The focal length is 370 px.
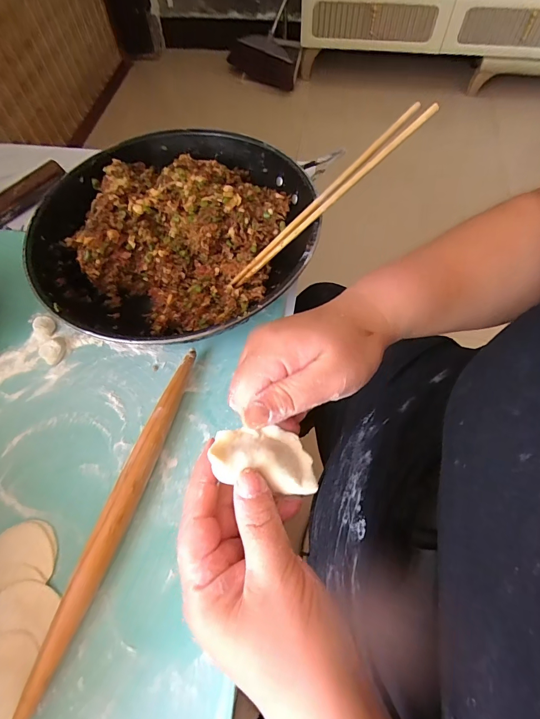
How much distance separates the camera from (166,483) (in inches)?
14.20

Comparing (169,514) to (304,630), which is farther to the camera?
(169,514)

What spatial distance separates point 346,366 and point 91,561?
27.7 centimetres

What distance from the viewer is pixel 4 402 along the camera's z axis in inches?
15.96

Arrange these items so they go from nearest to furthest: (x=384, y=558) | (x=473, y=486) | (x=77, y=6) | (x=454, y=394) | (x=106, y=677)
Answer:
1. (x=473, y=486)
2. (x=454, y=394)
3. (x=384, y=558)
4. (x=106, y=677)
5. (x=77, y=6)

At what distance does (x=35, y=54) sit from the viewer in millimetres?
1365

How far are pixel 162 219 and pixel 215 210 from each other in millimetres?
74

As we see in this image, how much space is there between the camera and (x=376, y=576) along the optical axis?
243 millimetres

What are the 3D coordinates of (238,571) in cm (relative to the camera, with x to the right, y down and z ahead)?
(-1.5, 9.9, 17.3)

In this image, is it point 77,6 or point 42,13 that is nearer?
point 42,13

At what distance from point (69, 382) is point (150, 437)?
13.2 centimetres

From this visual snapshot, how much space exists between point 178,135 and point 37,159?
0.308m

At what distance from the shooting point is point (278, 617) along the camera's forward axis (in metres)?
0.155

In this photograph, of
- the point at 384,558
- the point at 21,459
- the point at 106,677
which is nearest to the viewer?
the point at 384,558

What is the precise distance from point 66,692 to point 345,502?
0.263 m

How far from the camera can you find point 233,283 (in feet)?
1.435

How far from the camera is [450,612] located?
16.8cm

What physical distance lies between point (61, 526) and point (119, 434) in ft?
0.312

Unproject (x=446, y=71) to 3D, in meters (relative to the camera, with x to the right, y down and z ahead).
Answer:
(0.789, -1.286, 1.648)

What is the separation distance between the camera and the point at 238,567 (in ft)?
0.573

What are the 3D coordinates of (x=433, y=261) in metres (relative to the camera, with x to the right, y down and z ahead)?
(0.112, -0.068, 0.255)

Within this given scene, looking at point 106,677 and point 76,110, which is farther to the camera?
point 76,110

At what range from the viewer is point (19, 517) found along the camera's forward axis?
0.349 meters
